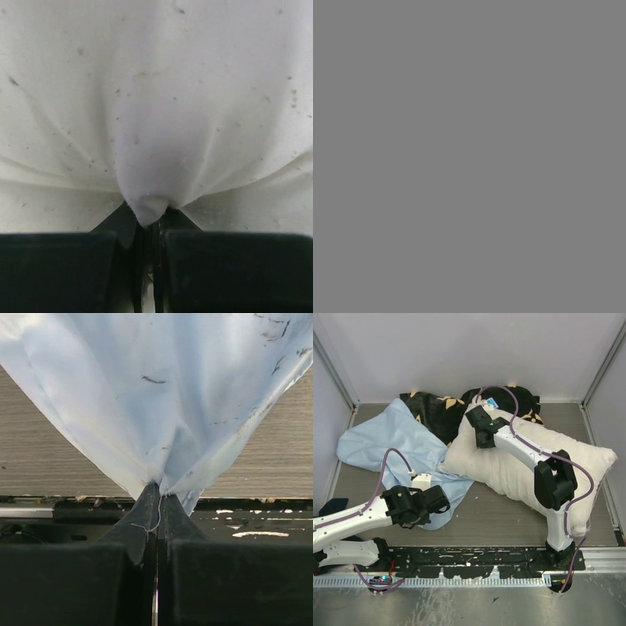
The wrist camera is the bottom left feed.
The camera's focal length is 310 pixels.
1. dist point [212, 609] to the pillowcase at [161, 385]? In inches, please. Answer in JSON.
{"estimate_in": 9}
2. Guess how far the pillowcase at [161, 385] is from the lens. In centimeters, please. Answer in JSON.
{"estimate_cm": 24}
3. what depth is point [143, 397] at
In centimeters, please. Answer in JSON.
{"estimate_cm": 24}
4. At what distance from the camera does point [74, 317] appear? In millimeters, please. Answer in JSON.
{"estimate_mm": 221}
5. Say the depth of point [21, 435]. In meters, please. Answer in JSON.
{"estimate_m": 0.27}
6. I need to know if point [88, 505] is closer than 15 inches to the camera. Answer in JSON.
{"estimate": true}
